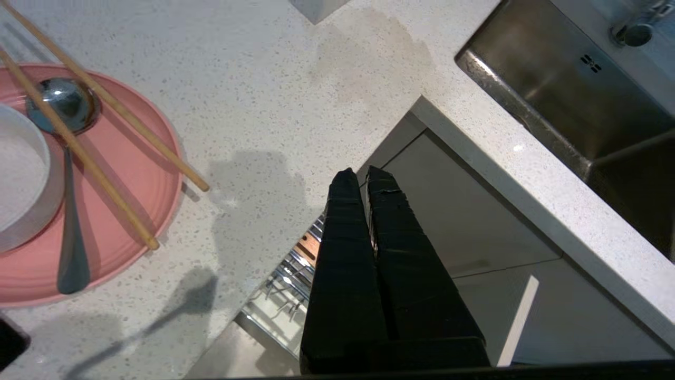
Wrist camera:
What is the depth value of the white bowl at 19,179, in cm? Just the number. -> 27.4
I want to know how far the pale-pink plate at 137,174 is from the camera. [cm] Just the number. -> 30.5
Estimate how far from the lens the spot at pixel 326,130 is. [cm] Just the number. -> 37.9
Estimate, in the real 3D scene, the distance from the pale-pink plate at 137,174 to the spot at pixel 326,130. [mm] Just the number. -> 188
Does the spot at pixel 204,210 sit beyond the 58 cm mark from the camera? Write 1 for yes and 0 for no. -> 0
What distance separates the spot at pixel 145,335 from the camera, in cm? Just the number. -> 27.3
